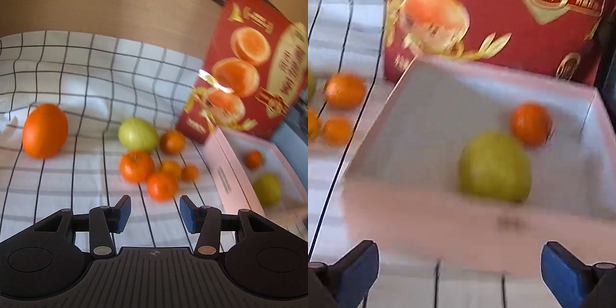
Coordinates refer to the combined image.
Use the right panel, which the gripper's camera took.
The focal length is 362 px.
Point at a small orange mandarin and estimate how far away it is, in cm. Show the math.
Pixel: (531, 123)
Edges: (517, 108), (547, 139)
Span in pixels = sqrt((547 - 517)**2 + (139 - 108)**2) = 43 px
True span ~ 4.5 cm
Depth = focal length * true span / span in pixels = 362 * 4.5 / 43 = 37.9 cm
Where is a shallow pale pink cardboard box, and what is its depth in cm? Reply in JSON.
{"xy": [483, 228], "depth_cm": 22.3}
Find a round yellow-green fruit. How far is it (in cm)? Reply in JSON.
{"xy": [493, 166], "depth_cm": 26.7}
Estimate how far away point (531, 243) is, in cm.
22.6
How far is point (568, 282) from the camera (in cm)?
9.9
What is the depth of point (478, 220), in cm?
22.0
